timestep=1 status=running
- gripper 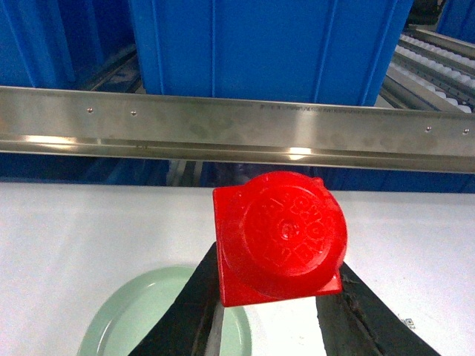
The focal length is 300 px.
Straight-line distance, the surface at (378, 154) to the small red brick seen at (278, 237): 0.437 m.
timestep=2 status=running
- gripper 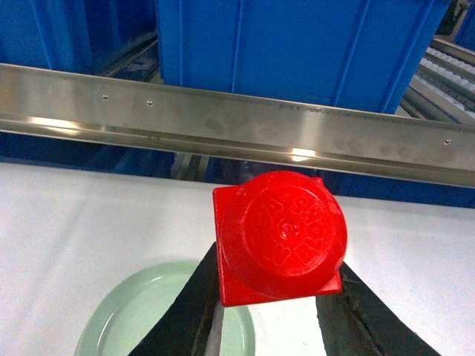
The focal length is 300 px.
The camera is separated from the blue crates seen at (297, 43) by 0.343 m.
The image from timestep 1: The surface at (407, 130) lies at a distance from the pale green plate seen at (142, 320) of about 0.432 m.
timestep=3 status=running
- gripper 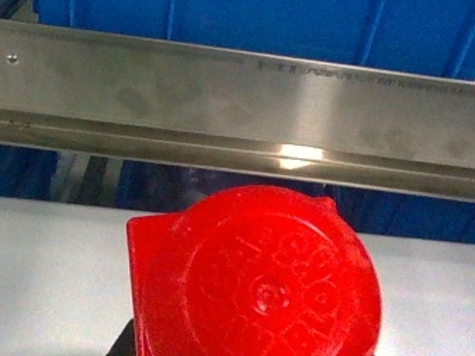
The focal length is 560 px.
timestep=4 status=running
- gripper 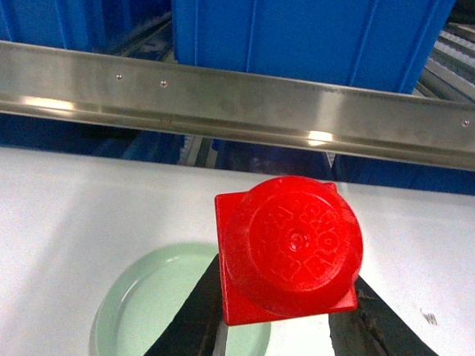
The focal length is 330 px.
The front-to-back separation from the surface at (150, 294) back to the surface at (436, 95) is 0.108 m.
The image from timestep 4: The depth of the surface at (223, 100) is 0.438 m.
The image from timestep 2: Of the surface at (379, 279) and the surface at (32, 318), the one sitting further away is the surface at (379, 279).
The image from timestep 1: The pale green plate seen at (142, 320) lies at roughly 0.352 m from the camera.
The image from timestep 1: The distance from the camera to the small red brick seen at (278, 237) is 0.067 m.
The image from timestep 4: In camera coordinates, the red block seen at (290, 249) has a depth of 0.065 m.
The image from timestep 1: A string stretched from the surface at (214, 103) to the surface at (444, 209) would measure 0.448 m.
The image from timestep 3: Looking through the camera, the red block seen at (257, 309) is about 0.066 m away.
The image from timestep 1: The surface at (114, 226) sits 0.448 m from the camera.
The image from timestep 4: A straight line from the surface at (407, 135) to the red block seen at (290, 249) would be 0.461 m long.
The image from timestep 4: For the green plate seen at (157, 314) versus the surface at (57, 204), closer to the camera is the green plate seen at (157, 314).
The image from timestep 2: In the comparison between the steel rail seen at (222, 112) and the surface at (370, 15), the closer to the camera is the surface at (370, 15).
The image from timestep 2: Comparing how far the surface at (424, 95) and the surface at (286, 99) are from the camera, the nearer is the surface at (286, 99).
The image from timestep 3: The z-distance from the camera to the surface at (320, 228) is 0.071 m.
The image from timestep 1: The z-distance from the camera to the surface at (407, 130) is 0.422 m.
